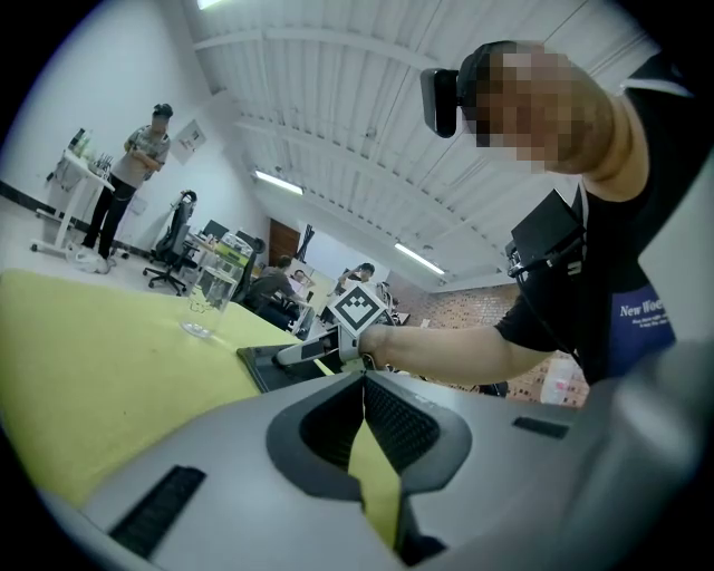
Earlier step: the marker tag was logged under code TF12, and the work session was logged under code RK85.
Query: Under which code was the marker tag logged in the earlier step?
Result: The marker tag was logged under code TF12.
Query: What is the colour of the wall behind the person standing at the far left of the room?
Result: The wall behind that person is white.
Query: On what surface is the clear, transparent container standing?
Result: The clear container is standing on the table with the yellow-green surface.
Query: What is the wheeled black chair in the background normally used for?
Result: Sitting at a desk.
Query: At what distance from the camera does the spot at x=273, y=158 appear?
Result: 2.72 meters.
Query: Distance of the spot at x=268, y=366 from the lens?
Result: Maybe 0.25 meters.
